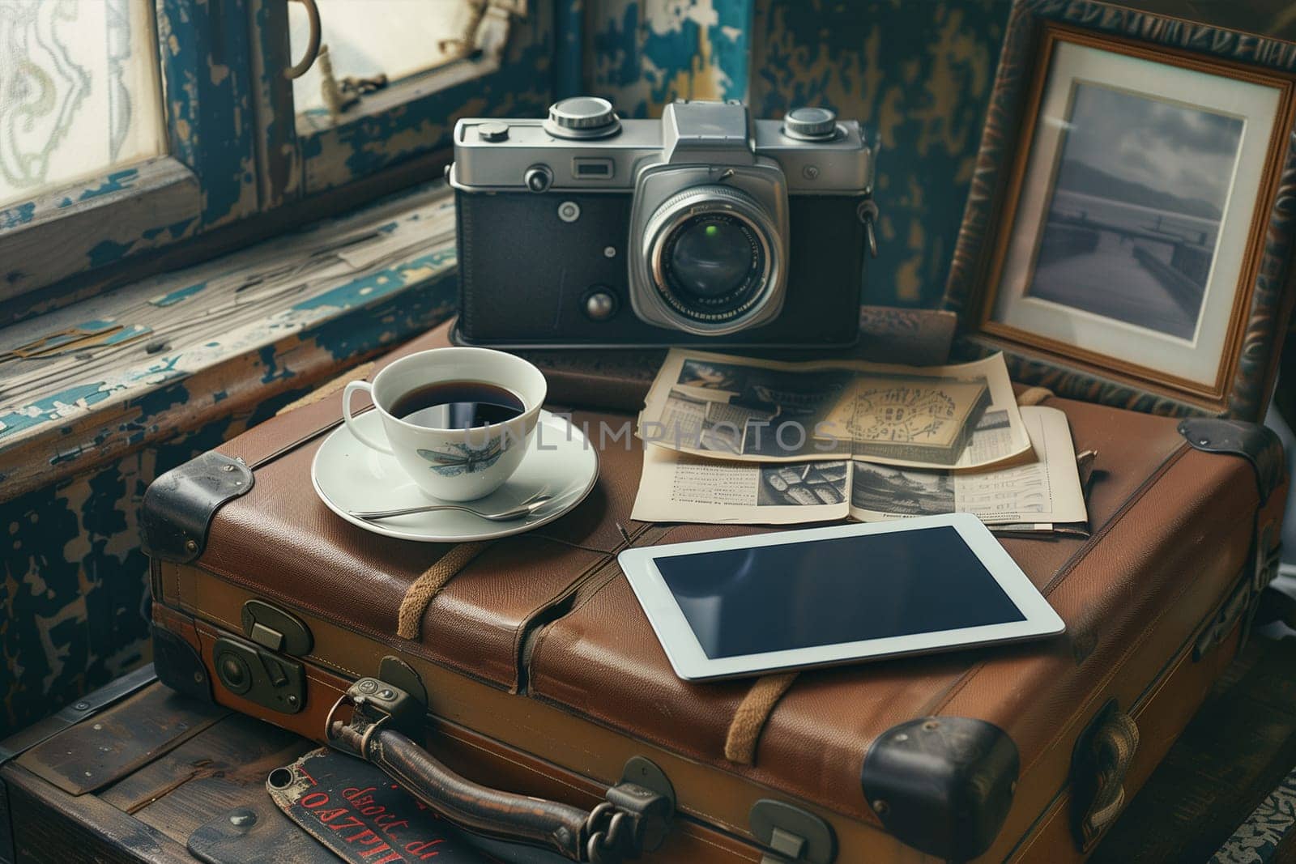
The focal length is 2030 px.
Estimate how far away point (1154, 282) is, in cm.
117.4
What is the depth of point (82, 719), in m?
1.08
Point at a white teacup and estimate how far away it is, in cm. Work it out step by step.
Location: (451, 446)
Endpoints: (343, 414), (535, 425)
Size in pixels = √((535 − 343)² + (425 − 414)²) = 192 px
Actual size ≈ 9.7 cm
Depth = focal length × actual size / size in pixels = 2030 × 9.7 / 192 = 102.6 cm
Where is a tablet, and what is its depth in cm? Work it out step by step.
Location: (835, 595)
Endpoints: (641, 602), (1033, 587)
Size in pixels = √((1033 − 641)² + (602 − 587)²) = 392 px
Actual size ≈ 18.9 cm
Depth = focal length × actual size / size in pixels = 2030 × 18.9 / 392 = 97.9 cm
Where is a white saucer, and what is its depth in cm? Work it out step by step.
Location: (394, 486)
Endpoints: (314, 486), (596, 478)
Size in pixels = √((596 − 314)² + (486 − 478)²) = 282 px
Actual size ≈ 14.8 cm
Depth = focal length × actual size / size in pixels = 2030 × 14.8 / 282 = 106.5 cm
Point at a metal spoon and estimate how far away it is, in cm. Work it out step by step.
Location: (464, 508)
Endpoints: (347, 513), (552, 498)
Size in pixels = √((552 − 347)² + (513 − 498)²) = 206 px
Actual size ≈ 10.5 cm
Depth = focal length × actual size / size in pixels = 2030 × 10.5 / 206 = 103.5 cm
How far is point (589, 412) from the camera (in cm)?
115.8
